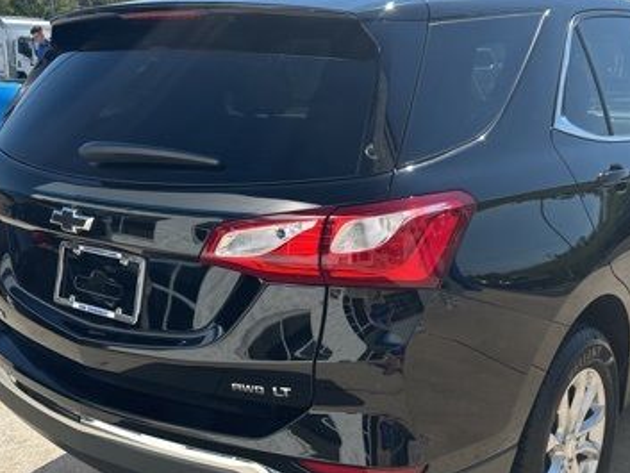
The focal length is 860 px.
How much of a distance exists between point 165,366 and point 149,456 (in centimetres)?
24

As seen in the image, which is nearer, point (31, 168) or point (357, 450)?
point (357, 450)

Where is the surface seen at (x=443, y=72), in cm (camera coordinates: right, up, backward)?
(33, 41, -217)

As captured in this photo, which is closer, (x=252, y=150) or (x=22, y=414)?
(x=252, y=150)

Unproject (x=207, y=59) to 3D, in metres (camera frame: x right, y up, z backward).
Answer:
(-0.28, 0.47, -2.33)

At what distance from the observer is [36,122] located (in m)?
2.62

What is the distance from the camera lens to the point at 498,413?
2.11 meters

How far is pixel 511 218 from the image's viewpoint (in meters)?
2.17

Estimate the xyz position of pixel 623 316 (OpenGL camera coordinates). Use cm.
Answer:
(101, -26, -274)

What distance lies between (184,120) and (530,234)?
0.94m

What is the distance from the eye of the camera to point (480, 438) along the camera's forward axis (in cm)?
207

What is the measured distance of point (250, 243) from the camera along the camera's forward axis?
1929 millimetres

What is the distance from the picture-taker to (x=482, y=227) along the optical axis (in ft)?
6.79

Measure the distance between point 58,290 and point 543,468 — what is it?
4.69 feet

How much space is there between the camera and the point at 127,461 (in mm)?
2200

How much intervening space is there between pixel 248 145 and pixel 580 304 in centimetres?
105

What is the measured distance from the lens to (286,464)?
196 centimetres

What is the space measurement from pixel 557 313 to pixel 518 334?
7.9 inches

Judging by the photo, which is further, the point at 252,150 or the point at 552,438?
the point at 552,438

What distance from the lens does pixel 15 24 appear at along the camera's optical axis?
110ft

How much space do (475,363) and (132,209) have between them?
90 cm
